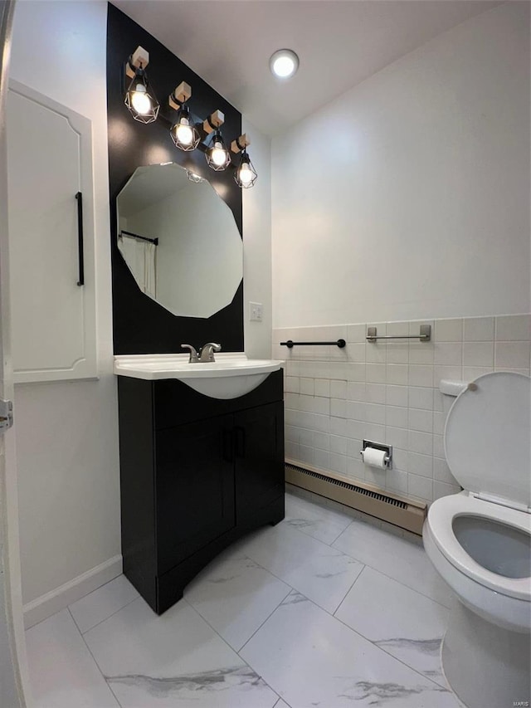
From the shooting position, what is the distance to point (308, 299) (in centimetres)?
181

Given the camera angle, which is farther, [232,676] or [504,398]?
[504,398]

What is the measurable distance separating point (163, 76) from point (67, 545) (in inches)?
83.2

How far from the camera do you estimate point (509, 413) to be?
1.05 meters

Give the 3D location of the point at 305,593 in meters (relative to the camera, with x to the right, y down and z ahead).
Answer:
(0.16, 0.94, 1.12)

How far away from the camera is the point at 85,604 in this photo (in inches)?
42.6

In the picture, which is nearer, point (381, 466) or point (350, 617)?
point (350, 617)

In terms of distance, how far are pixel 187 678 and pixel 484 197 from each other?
2035 mm

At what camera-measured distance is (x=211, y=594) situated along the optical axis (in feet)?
3.67

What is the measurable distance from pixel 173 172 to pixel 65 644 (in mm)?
1948

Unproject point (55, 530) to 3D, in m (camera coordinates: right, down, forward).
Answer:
(-0.78, 0.66, 1.06)

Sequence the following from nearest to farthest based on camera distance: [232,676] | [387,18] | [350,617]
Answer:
[232,676], [350,617], [387,18]

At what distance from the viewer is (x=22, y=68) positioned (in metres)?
0.97

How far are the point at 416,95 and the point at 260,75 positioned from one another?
2.62ft

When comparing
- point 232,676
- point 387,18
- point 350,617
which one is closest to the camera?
point 232,676

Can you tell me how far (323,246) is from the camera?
1.72 m

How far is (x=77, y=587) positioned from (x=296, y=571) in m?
0.87

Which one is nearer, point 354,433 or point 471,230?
point 471,230

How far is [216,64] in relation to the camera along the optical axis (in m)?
1.46

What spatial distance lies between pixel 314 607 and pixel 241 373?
92 cm

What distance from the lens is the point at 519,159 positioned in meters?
1.15

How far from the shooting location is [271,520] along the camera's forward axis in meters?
1.50

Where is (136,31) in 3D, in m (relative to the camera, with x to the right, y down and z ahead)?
(-0.58, -1.44, 1.28)
